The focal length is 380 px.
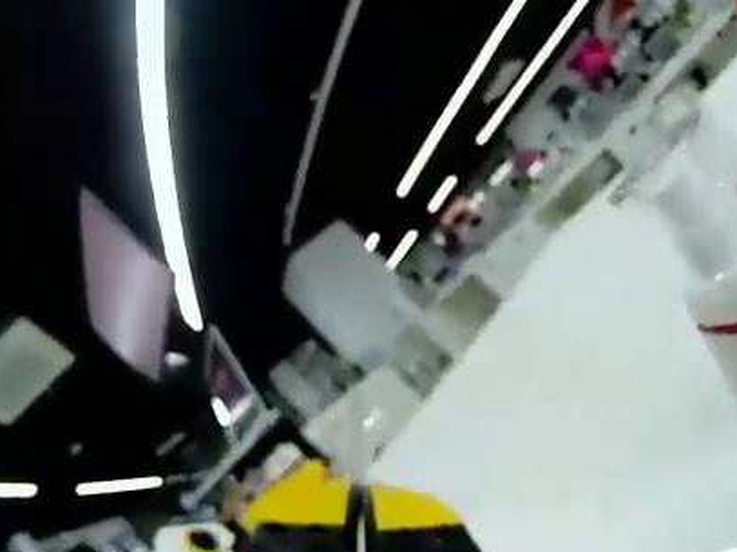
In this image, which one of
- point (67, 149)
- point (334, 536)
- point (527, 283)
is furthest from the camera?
point (67, 149)

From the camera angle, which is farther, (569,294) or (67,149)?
(67,149)

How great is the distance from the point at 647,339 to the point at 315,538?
267mm

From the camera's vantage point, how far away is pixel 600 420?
0.205 meters

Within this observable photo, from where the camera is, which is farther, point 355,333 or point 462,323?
point 355,333

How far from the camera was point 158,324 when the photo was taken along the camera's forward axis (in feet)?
2.759

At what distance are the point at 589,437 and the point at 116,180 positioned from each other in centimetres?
275.1

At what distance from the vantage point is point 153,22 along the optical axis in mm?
1255

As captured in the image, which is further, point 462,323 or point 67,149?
point 462,323

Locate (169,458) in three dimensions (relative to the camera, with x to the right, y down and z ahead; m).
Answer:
(-2.746, 2.436, 4.315)

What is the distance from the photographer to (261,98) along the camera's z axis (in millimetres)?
2728

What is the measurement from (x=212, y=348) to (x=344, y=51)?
2730 mm

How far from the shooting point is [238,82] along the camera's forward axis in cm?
242.4

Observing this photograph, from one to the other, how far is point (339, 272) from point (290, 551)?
15.393ft

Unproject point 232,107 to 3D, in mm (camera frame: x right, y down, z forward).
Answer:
(-1010, -1298, 2592)

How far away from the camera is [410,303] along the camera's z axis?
176.28 inches

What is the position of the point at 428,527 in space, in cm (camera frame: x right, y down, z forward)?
(1.5, 6.1, 7.8)

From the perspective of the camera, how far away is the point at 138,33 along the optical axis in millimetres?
1248

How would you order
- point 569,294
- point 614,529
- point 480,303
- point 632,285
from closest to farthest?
point 614,529
point 632,285
point 569,294
point 480,303

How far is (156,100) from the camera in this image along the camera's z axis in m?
1.646

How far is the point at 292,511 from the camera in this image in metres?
0.085

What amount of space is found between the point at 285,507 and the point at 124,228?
2.711 ft

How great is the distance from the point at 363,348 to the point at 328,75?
2.884 m
